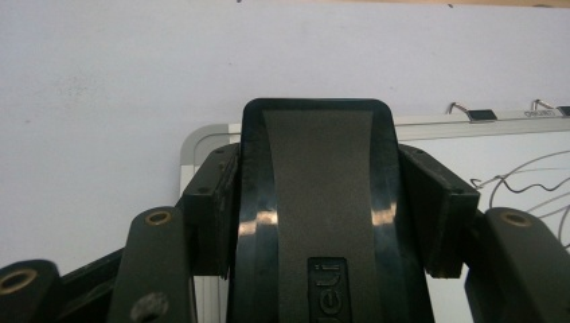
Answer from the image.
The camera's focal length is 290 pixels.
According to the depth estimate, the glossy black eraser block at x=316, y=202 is 77 millimeters from the camera.
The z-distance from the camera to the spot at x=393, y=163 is 85 millimeters.
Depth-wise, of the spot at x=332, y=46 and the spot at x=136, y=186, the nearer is the spot at x=136, y=186.
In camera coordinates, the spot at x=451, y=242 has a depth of 69 millimeters.
